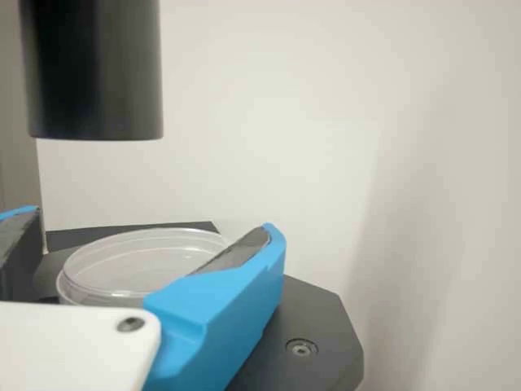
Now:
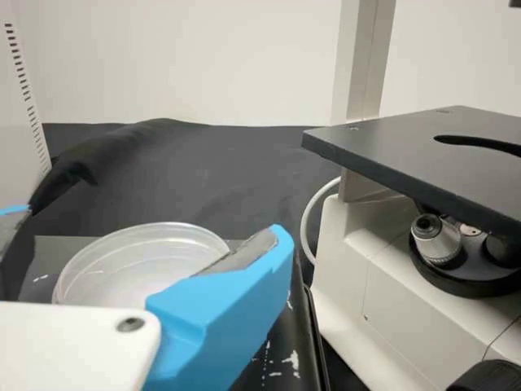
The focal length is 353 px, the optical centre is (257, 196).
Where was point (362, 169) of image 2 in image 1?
out of view
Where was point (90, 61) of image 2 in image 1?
out of view
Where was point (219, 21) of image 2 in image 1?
out of view
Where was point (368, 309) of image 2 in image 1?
out of view
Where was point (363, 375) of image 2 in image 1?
out of view
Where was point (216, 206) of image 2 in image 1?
out of view
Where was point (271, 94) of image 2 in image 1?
[57, 162]
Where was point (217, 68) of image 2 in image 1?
out of view
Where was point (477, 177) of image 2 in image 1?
out of view
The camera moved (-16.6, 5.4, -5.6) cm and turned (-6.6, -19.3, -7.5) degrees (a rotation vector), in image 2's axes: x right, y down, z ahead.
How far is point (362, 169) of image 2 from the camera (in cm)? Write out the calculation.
In image 1: out of view, so can't triangulate
Depth ≈ 20.5 cm
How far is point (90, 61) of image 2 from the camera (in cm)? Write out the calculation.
In image 1: out of view, so can't triangulate
Depth ≈ 88.4 cm
